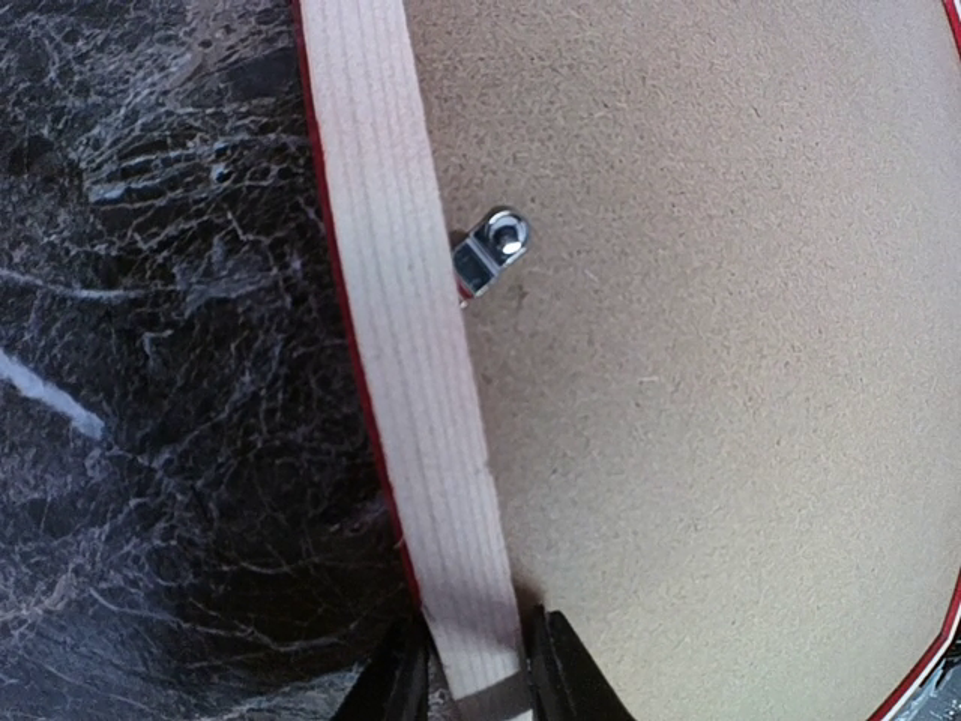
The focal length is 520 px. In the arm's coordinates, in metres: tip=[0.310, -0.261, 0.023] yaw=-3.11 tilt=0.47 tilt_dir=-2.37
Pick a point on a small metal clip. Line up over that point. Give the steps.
Small metal clip: at (499, 239)
Spot straight below the gripper: (479, 635)
Gap right in the picture: about 0.005 m
Gap up in the picture: about 0.075 m
Picture right, in the arm's axes = (cos(yaw), sin(yaw)) = (cos(-3.11), sin(-3.11)) = (-1.000, -0.032)
Picture up, in the arm's axes = (-sin(yaw), cos(yaw)) = (0.032, -1.000)
Move = gap right * picture right + gap up * picture up = 0.005 * (-1.000, -0.032) + 0.075 * (0.032, -1.000) = (-0.003, -0.075) m
Target = tip + move = (0.310, -0.261) + (-0.003, -0.075) = (0.307, -0.336) m
Length of the move = sqrt((-0.003)^2 + (-0.075)^2) = 0.075 m
Already lined up (within 0.02 m)? 0.075 >= 0.02, so no
